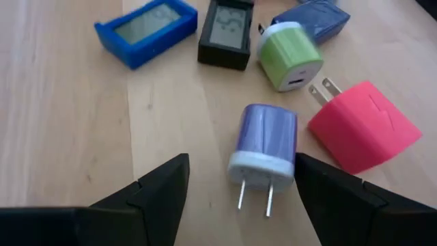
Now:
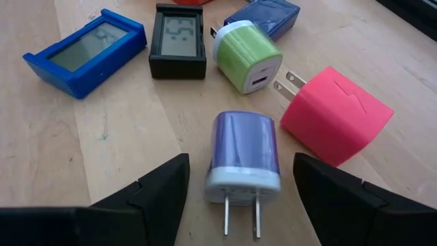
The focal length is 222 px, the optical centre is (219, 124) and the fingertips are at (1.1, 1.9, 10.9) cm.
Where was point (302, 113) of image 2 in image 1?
[331, 119]
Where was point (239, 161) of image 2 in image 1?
[259, 148]
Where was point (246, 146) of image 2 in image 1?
[267, 136]
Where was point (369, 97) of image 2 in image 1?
[400, 116]
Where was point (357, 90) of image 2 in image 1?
[390, 107]
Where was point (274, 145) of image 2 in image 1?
[295, 139]
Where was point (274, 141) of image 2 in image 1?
[295, 136]
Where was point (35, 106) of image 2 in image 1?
[97, 70]
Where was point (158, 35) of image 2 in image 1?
[210, 22]
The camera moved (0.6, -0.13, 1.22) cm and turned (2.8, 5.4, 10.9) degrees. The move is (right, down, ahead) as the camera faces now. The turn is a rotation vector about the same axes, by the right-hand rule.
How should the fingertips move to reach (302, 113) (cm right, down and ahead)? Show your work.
In image 1: (331, 119)
Lens distortion: small
Corrected for the turn = (331, 119) rotated by (-2.8, -5.4, -10.9) degrees = (304, 112)
Shift in x = 304 − 302 = 2 px, too small to triangulate
Estimated depth ≈ 11.1 cm
Right of the camera = (x − centre x) × depth / focal length = (302 − 219) × 11.1 / 222 = 4.1 cm
Down from the camera = (y − centre y) × depth / focal length = (113 − 124) × 11.1 / 222 = -0.5 cm
From the fingertips = (right, down, depth) − fingertips = (4.1, -0.5, 11.1) − (1.1, 1.9, 10.9) = (3.0, -2.4, 0.2) cm
Between the fingers? no
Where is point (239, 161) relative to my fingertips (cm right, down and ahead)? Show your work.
In image 1: (259, 148)
Lens distortion: small
Corrected for the turn = (259, 148) rotated by (-2.8, -5.4, -10.9) degrees = (243, 153)
Shift in y = 153 − 161 = -8 px, too small to triangulate
Estimated depth ≈ 8.5 cm
Right of the camera = (x − centre x) × depth / focal length = (239 − 219) × 8.5 / 222 = 0.8 cm
Down from the camera = (y − centre y) × depth / focal length = (161 − 124) × 8.5 / 222 = 1.4 cm
From the fingertips = (right, down, depth) − fingertips = (0.8, 1.4, 8.5) − (1.1, 1.9, 10.9) = (-0.3, -0.5, -2.4) cm
Between the fingers? maybe
